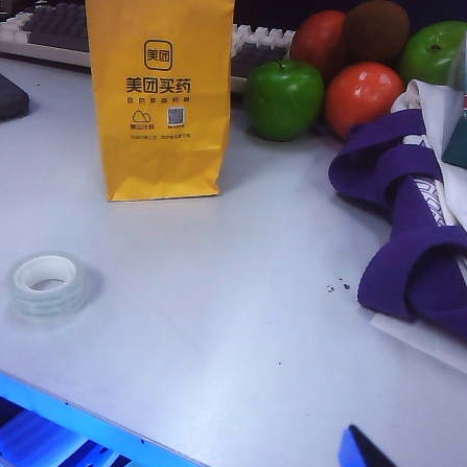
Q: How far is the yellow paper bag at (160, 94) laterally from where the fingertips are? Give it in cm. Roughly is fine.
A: 3 cm to the left
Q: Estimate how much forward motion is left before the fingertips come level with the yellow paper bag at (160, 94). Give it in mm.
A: ~287 mm
